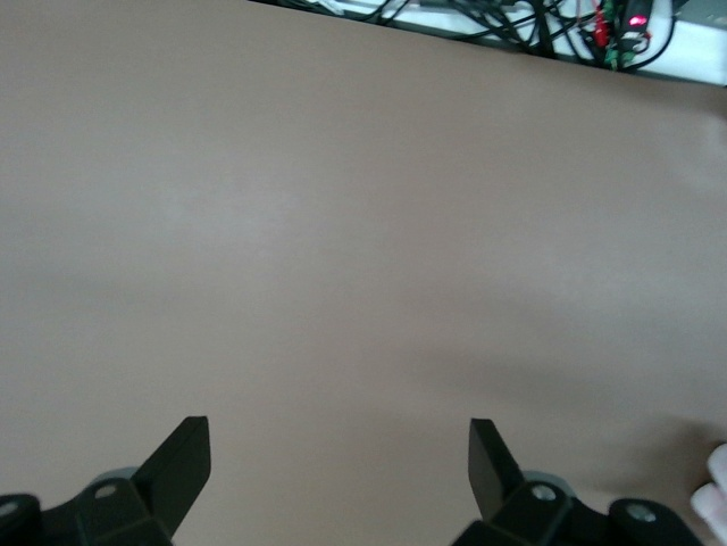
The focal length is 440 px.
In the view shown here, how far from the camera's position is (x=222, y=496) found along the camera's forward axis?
1.788 feet

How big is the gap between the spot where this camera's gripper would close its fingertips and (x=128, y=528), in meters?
0.086

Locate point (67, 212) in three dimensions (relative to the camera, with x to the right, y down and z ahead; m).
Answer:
(-0.365, -0.080, 0.531)

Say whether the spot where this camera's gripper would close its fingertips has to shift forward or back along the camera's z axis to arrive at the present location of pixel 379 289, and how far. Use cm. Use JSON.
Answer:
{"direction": "forward", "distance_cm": 36.5}

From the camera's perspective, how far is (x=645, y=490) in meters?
0.535

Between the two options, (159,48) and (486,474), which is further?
(159,48)

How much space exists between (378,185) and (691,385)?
447 millimetres

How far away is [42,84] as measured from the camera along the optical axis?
52.5cm

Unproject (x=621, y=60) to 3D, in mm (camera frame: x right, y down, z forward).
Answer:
(297, -253, 509)

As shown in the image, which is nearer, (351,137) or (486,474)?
(486,474)

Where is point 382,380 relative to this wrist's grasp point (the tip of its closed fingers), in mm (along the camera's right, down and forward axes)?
(29, 62, 370)

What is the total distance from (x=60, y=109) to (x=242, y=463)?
1.585 ft

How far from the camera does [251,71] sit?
1.706ft

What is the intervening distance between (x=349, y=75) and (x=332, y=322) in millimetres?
294

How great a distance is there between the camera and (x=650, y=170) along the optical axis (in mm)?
517

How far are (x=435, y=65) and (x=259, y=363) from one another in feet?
1.355

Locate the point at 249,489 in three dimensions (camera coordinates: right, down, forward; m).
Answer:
(-0.146, 0.263, 0.544)

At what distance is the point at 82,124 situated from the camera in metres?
0.526

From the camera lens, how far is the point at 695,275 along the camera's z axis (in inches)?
20.52

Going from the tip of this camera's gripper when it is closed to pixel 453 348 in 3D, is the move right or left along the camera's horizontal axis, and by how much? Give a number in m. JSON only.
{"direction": "right", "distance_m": 0.115}

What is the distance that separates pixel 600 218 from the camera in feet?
1.707

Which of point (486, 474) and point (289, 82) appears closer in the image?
point (486, 474)

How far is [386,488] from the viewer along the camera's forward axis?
0.541m

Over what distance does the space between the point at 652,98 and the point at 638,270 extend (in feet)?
0.663

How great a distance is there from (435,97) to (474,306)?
0.252 m
